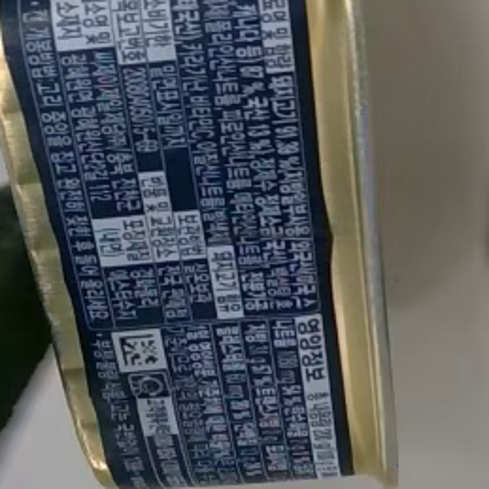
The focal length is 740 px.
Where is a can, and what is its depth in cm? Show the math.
Position in the image: (176, 68)
Edge pixels: (17, 210), (371, 181)
Size in the image = sqrt((371 - 17)**2 + (210 - 181)**2) = 355 px
Real size ~ 4.9 cm
Distance from the camera = focal length * real size / size in the image = 740 * 4.9 / 355 = 10.2 cm
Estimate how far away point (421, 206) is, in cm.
16.3
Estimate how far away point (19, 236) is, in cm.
10.4
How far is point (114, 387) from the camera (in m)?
0.110
